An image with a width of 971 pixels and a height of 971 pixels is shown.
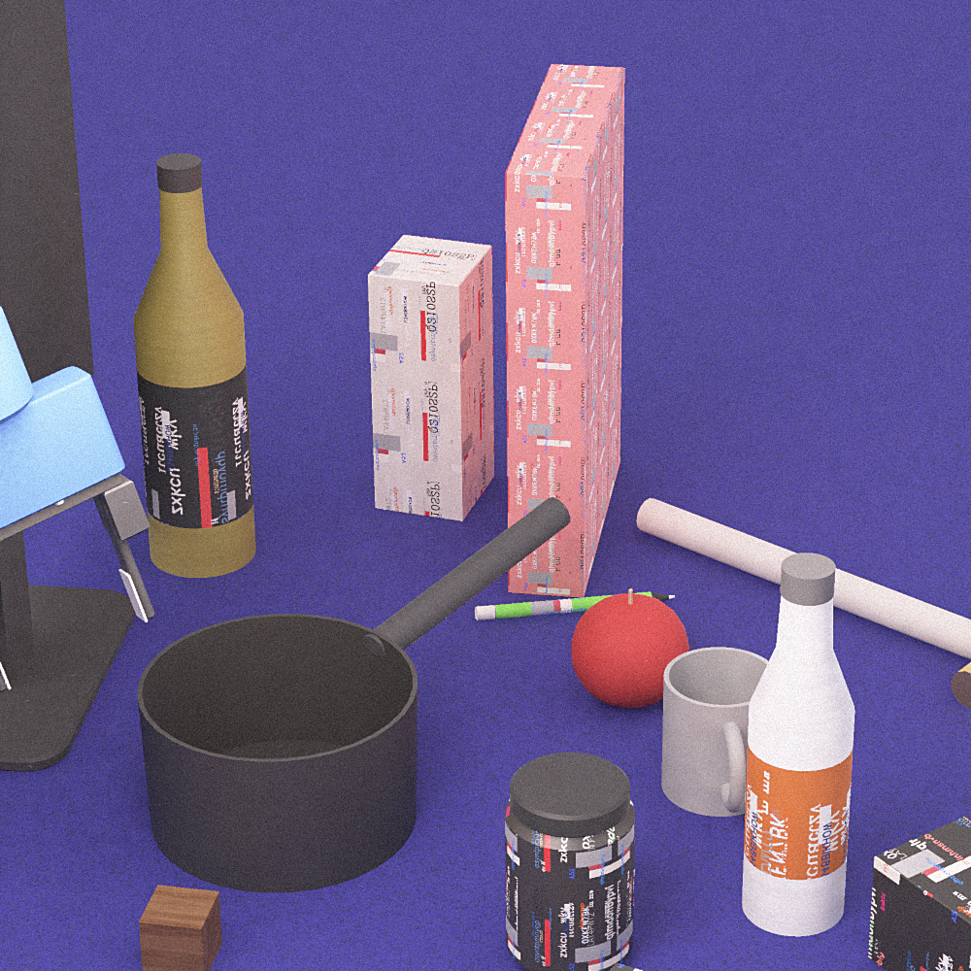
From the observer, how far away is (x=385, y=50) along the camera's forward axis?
309.1 centimetres

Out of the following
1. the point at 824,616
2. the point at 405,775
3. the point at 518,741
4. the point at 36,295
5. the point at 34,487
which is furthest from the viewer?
the point at 36,295

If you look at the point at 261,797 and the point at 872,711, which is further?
the point at 872,711

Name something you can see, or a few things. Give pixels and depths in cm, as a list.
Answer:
- block (181, 929): 170.6 cm
- mug (708, 728): 183.3 cm

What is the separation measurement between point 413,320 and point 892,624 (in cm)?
40.1

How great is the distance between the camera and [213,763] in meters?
1.758

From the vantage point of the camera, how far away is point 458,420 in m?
2.162

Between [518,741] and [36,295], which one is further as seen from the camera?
[36,295]

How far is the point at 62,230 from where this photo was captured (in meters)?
2.137

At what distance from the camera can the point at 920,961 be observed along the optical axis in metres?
1.692

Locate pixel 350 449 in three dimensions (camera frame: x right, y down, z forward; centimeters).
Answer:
(-10.4, -2.8, 230.5)

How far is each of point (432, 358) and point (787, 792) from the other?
0.553 meters

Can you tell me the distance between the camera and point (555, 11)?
10.479 feet

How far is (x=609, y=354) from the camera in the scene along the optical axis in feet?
7.075

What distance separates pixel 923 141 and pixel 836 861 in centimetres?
125.9

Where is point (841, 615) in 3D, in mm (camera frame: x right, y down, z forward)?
(246, 89, 2077)

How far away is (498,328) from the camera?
2.494 meters

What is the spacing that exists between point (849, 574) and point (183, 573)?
0.469 m
